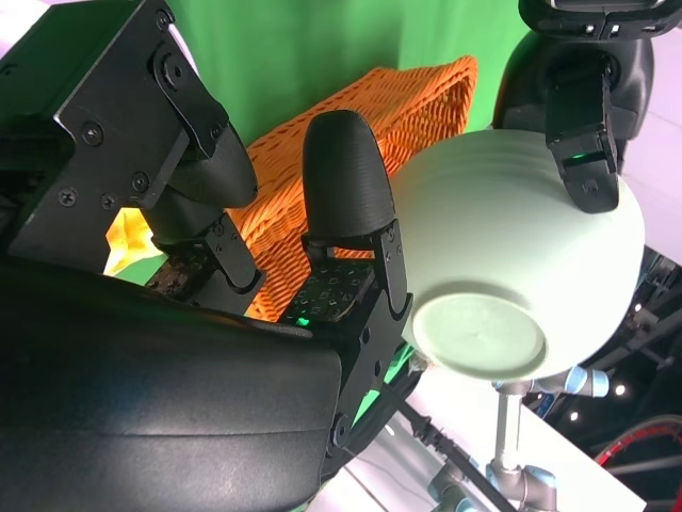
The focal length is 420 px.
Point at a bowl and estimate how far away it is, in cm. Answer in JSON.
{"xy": [512, 267], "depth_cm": 25.3}
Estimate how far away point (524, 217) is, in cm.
25.4
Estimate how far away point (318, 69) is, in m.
0.370
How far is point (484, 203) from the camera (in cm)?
26.3
